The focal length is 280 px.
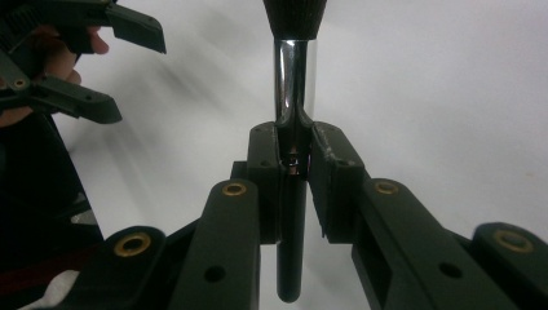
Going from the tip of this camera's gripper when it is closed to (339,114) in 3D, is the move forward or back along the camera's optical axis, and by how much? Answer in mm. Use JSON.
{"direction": "forward", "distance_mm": 62}

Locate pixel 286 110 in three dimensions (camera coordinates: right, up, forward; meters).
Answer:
(0.004, 0.014, 0.087)

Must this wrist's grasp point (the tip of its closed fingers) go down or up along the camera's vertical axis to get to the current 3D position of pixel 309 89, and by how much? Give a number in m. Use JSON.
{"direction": "up", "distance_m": 0.027}

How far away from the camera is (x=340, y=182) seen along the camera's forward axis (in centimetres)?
7.4

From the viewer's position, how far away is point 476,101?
138 millimetres

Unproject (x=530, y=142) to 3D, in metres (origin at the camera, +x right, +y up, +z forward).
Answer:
(0.113, 0.005, 0.123)

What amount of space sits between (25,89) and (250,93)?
0.443ft

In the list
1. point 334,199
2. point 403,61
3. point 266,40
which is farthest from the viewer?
point 266,40

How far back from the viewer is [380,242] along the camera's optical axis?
0.06 metres

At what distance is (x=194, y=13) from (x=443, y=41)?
238mm

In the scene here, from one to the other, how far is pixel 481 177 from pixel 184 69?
25.0 centimetres

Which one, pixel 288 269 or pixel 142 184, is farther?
pixel 142 184

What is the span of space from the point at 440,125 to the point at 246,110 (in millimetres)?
129

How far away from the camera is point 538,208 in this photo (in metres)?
0.12

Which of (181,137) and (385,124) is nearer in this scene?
(385,124)

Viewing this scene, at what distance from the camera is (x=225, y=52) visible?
246 mm

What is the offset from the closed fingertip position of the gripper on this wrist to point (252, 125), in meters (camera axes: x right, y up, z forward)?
(-0.024, 0.028, 0.094)

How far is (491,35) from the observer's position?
14.3 centimetres

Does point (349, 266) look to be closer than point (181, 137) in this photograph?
Yes

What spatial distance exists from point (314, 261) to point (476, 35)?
149 mm

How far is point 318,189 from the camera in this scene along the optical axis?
8.5 centimetres

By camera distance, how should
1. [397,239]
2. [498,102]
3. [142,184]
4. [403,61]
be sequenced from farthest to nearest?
1. [142,184]
2. [403,61]
3. [498,102]
4. [397,239]

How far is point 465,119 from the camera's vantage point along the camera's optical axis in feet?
0.45

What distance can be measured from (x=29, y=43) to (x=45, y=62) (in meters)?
0.01

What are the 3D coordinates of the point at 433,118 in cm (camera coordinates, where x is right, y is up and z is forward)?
(8.4, 1.9, 14.6)

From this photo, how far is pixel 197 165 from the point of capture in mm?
224

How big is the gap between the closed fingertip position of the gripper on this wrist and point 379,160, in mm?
64
